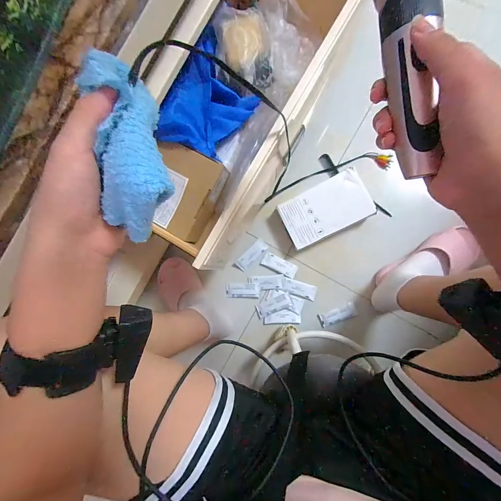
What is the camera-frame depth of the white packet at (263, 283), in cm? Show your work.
Edge pixels: (248, 281), (283, 279)
True size across the line of sight: about 9.2 cm
Apparent size = sqrt((283 - 248)^2 + (281 - 279)^2) = 35 px
Focal length: about 260 px
Depth = focal length * true size / apparent size = 260 * 9.2 / 35 = 68.3 cm
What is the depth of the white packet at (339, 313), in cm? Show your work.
Edge pixels: (319, 322), (355, 308)
True size across the line of sight: about 9.6 cm
Apparent size = sqrt((355 - 319)^2 + (322 - 308)^2) = 39 px
Depth = focal length * true size / apparent size = 260 * 9.6 / 39 = 64.0 cm
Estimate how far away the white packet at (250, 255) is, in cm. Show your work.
Edge pixels: (238, 269), (265, 243)
True size across the line of sight: about 9.8 cm
Apparent size = sqrt((265 - 238)^2 + (269 - 243)^2) = 37 px
Depth = focal length * true size / apparent size = 260 * 9.8 / 37 = 68.9 cm
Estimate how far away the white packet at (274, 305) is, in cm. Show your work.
Edge pixels: (256, 310), (291, 299)
True size across the line of sight: about 9.4 cm
Apparent size = sqrt((291 - 256)^2 + (310 - 299)^2) = 37 px
Depth = focal length * true size / apparent size = 260 * 9.4 / 37 = 66.1 cm
